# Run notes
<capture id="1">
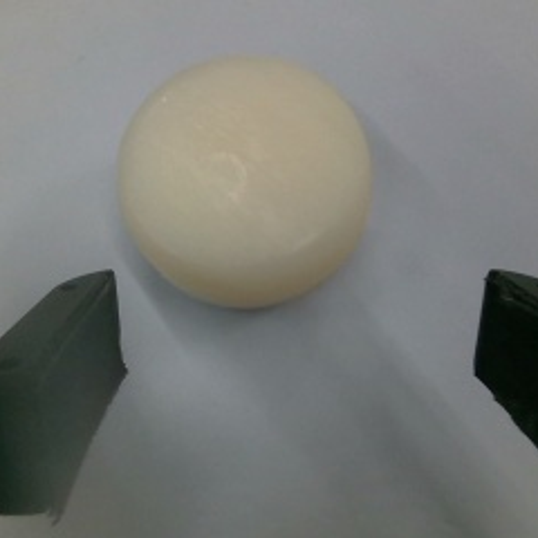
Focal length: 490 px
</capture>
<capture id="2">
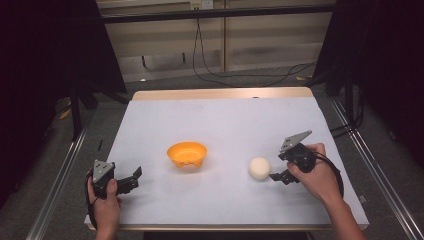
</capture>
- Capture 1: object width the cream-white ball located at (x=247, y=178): 0.06 metres
